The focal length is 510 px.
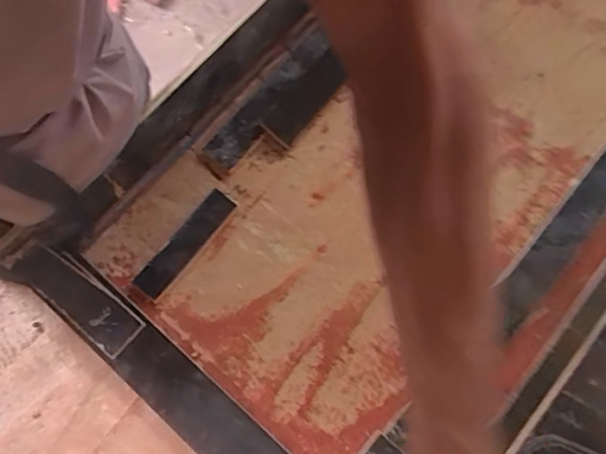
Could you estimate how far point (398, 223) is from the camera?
27.6cm

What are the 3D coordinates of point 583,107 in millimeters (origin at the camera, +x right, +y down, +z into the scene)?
(480, -205, 877)

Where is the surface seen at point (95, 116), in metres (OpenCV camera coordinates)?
(-0.201, -0.107, 0.495)

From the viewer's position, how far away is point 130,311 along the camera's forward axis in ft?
2.420

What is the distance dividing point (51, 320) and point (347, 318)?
43.6 centimetres

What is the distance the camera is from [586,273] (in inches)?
29.05

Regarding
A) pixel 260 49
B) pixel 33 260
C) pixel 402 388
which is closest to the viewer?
pixel 33 260

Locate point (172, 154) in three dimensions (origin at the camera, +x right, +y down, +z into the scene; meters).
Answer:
(-0.209, -0.115, 0.818)

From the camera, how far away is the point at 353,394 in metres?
0.728

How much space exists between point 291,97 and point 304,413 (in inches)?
19.66

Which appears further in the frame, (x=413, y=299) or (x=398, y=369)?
(x=398, y=369)

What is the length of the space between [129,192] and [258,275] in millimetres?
235

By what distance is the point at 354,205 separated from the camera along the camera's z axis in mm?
797

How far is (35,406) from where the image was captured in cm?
71.1

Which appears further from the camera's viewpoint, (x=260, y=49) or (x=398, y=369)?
(x=260, y=49)

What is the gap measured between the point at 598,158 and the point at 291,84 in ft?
1.665

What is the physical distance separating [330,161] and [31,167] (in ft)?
1.524

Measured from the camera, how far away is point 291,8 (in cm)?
81.6

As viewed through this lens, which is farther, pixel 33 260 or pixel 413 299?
pixel 33 260

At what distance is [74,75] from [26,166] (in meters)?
0.148

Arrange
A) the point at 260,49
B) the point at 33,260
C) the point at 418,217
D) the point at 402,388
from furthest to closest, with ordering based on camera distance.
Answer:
the point at 260,49 → the point at 402,388 → the point at 33,260 → the point at 418,217

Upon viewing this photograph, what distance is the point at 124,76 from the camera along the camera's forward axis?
1.721ft

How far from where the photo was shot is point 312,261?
30.86 inches
